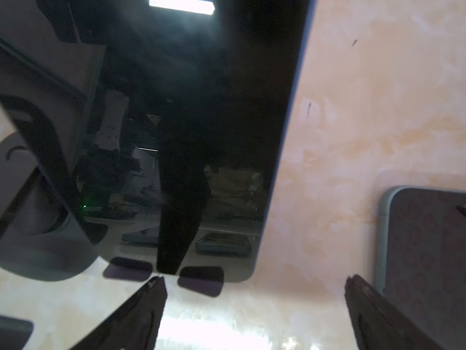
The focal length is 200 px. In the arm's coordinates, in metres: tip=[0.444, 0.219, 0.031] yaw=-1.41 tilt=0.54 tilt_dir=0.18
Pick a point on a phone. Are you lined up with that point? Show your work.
Phone: at (445, 271)
Going straight down, the gripper lands at: (252, 271)
Offset right in the image ~ 0.104 m
Offset up in the image ~ 0.002 m
Image right, in the arm's axes = (cos(yaw), sin(yaw)) = (cos(-1.41), sin(-1.41)) = (0.160, -0.987)
Image up, in the arm's axes = (-sin(yaw), cos(yaw)) = (0.987, 0.160)
Move = offset right * image right + offset up * image up = 0.104 * (0.160, -0.987) + 0.002 * (0.987, 0.160) = (0.019, -0.102) m
New position = tip + move = (0.444, 0.219) + (0.019, -0.102) = (0.463, 0.117) m
Distance to move = sqrt(0.019**2 + (-0.102)**2) = 0.104 m
Lined up (within 0.02 m)? 0.104 >= 0.02, so no
